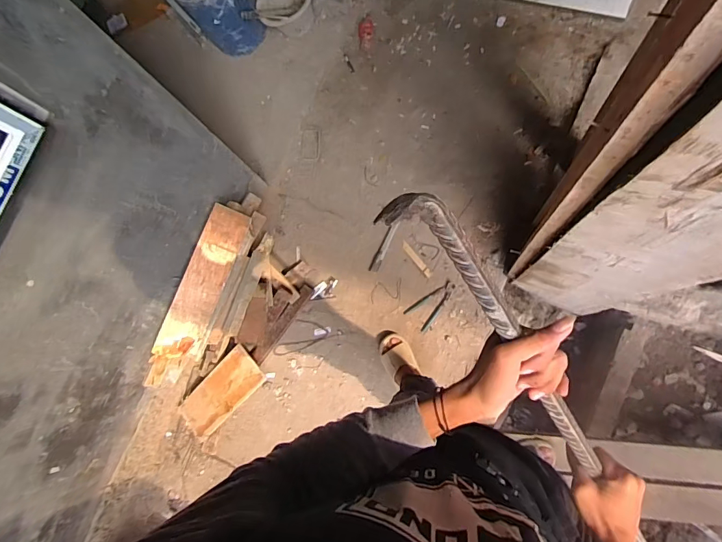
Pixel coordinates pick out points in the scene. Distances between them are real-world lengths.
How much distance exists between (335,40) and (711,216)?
6.065ft

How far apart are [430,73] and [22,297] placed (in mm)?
1780

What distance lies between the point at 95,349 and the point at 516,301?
5.059ft

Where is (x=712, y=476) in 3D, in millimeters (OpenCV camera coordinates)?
(1356, 793, 1604)

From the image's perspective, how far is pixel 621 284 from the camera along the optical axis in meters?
1.144

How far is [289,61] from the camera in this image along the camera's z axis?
2023 mm

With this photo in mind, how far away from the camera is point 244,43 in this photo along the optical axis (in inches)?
77.74

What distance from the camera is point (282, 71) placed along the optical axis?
2007 millimetres

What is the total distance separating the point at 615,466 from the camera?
559mm

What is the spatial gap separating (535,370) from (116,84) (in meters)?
1.150

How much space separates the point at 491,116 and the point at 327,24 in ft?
2.981

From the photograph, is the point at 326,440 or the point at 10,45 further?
the point at 10,45

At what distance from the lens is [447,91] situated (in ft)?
6.277

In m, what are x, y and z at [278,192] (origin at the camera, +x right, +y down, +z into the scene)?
(-0.365, -0.348, 1.835)

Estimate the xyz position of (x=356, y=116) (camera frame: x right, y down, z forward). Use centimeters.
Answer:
(-2.0, -73.2, 196.4)

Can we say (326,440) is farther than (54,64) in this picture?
No

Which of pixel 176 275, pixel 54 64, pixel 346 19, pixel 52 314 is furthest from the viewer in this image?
pixel 346 19

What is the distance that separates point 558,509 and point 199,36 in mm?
2472

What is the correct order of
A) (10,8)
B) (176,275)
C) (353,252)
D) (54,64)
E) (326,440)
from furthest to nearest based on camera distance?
1. (353,252)
2. (176,275)
3. (54,64)
4. (10,8)
5. (326,440)

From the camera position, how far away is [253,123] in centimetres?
192.0

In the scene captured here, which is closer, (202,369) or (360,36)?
(202,369)

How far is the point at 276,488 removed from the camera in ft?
1.336

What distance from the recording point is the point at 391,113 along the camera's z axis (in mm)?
1929
